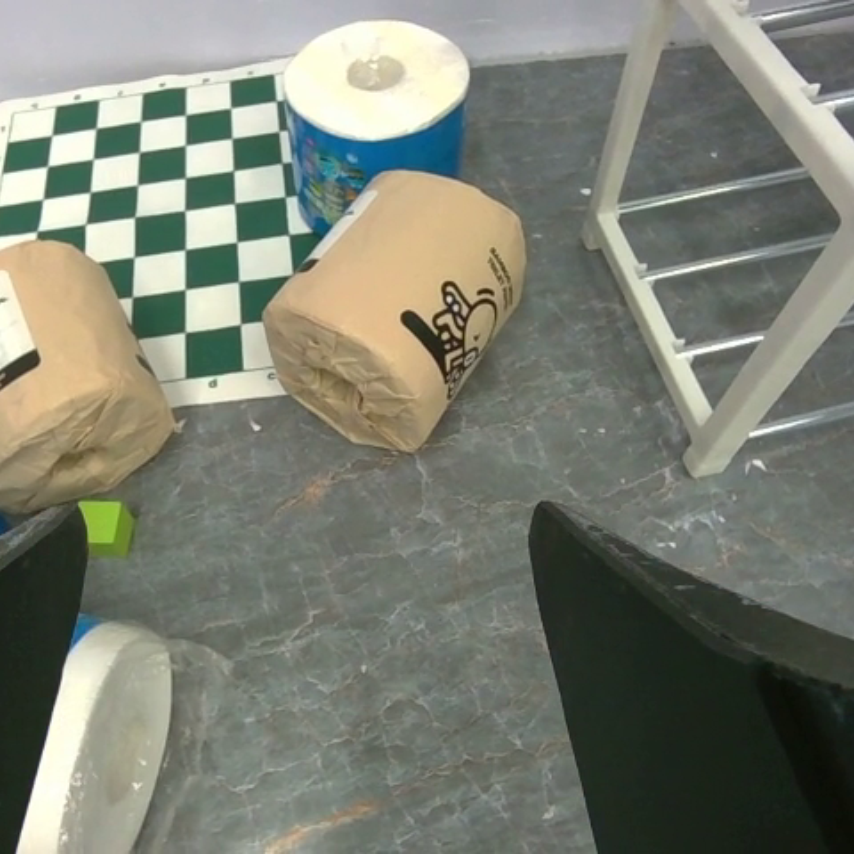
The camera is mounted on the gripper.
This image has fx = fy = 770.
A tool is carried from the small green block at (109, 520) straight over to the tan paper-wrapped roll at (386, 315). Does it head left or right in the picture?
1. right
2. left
1

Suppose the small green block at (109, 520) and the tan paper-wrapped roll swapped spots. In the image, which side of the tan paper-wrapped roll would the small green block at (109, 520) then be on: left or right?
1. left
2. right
2

